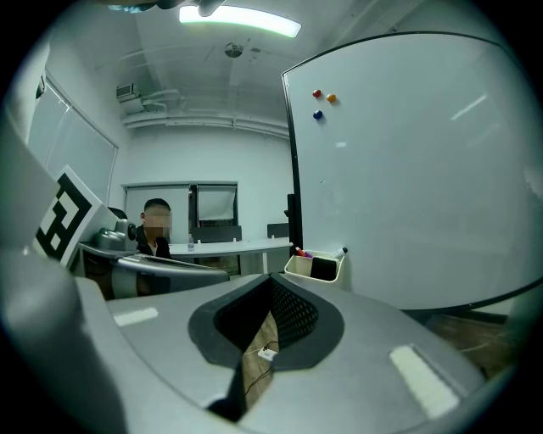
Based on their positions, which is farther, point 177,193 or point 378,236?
point 177,193

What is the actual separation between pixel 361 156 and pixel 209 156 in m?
2.363

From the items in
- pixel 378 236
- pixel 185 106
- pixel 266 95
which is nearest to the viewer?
pixel 378 236

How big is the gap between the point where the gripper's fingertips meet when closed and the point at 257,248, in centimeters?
150.3

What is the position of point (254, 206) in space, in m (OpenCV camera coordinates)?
(-0.320, -0.116, 2.286)

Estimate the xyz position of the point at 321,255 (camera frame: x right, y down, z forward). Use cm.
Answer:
(13.2, 11.3, 31.6)

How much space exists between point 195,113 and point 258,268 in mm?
2850

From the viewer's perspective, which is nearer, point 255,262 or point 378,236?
point 378,236

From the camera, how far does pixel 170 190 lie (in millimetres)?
1864

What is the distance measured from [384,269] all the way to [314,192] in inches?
10.15

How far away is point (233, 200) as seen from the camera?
2374 mm

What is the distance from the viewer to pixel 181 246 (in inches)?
60.07

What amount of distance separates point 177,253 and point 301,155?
155.7 cm

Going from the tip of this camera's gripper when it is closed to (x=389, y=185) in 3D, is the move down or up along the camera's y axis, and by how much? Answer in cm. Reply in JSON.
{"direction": "up", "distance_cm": 11.4}

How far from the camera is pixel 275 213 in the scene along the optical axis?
94.62 inches

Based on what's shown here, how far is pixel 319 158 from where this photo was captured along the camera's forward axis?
0.329 meters

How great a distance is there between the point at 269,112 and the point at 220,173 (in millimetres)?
1601

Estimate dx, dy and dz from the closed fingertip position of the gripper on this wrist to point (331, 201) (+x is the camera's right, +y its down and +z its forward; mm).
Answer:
(158, -82, 203)

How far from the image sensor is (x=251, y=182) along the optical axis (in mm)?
2287

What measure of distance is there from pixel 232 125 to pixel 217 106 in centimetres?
50.5

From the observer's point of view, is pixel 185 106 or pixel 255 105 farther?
pixel 255 105

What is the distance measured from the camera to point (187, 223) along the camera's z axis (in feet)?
6.494

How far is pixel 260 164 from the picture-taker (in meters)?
2.351

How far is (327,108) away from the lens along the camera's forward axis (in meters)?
0.305

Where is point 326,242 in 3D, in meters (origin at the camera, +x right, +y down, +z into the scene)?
(0.141, 0.076, 0.315)

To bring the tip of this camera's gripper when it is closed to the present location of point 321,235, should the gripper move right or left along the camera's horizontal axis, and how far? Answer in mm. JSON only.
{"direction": "right", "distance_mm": 139}

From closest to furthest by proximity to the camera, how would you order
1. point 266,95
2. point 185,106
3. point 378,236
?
point 378,236 → point 185,106 → point 266,95
